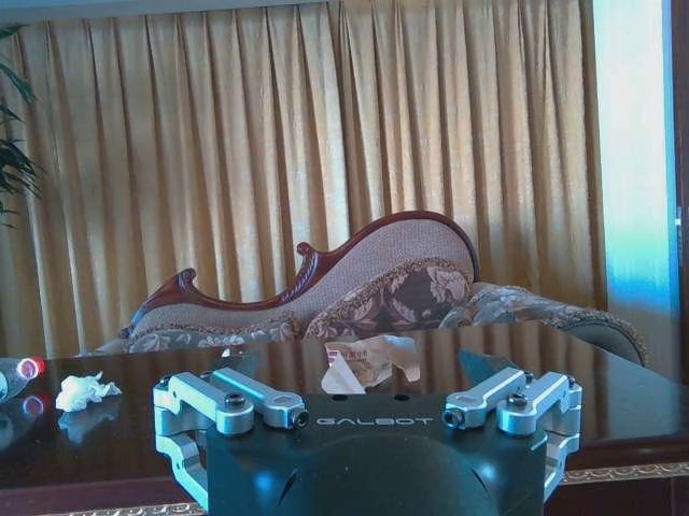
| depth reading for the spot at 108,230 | 2.51 metres |
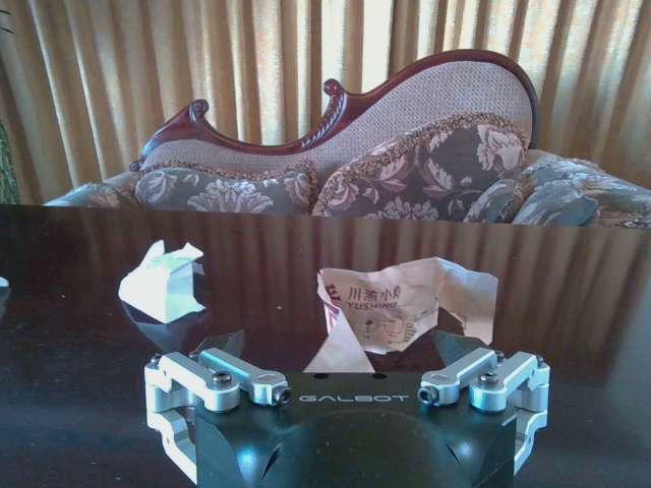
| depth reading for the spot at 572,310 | 0.33 metres |
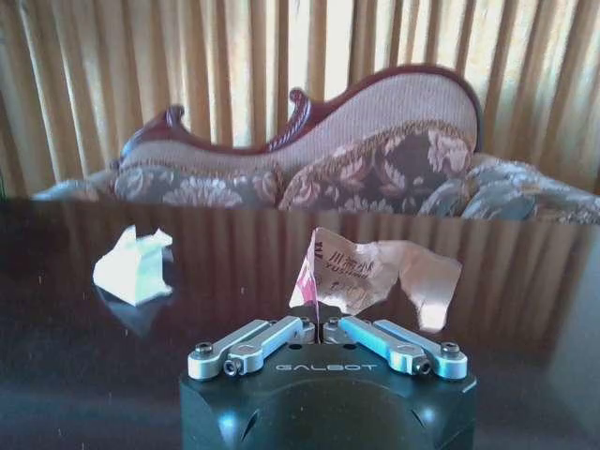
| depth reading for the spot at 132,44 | 2.10 metres |
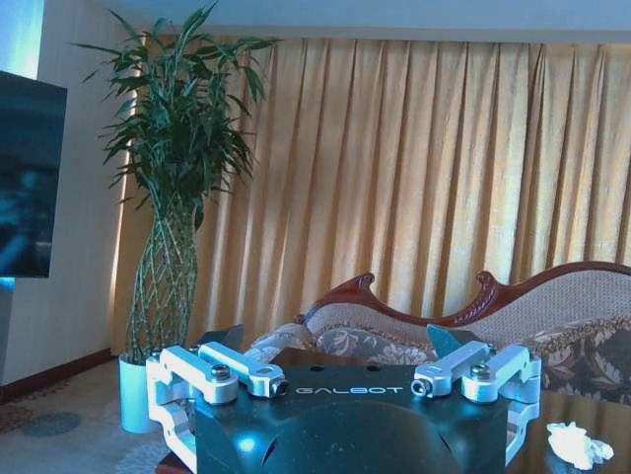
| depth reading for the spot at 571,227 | 2.31 metres |
